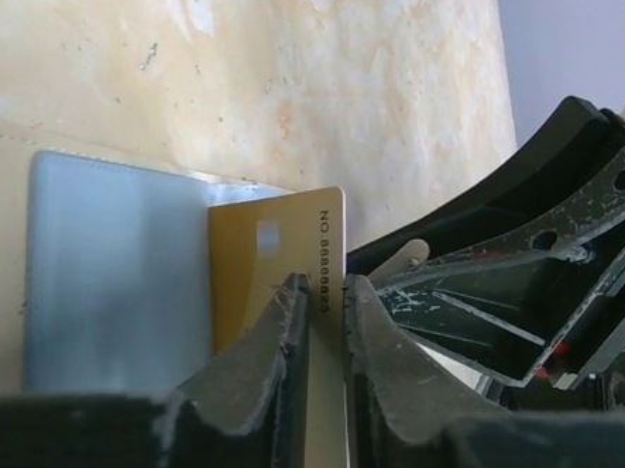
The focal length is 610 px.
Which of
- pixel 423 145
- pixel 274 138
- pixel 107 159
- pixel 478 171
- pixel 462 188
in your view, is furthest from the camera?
pixel 478 171

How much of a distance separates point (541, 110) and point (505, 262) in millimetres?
581

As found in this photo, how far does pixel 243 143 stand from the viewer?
0.207m

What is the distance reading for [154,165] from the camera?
0.552 ft

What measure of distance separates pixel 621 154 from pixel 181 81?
0.148 metres

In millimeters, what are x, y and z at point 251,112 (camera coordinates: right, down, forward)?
(-21, -43, 213)

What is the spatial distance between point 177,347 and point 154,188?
1.73 inches

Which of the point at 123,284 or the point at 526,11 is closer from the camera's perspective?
the point at 123,284

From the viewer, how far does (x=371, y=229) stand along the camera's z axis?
0.299 metres

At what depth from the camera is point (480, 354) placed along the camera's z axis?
242 millimetres

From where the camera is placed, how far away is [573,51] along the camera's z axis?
70.0 cm

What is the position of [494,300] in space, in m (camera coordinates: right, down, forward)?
(0.070, 0.026, 0.234)

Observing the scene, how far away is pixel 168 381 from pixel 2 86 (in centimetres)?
8.3

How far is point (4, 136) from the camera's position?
0.129 metres

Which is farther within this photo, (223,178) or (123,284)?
(223,178)

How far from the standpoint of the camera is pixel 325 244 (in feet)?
0.481

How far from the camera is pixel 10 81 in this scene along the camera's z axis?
0.430ft

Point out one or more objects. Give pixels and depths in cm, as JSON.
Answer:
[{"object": "tan-gold credit card", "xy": [275, 257], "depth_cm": 15.8}]
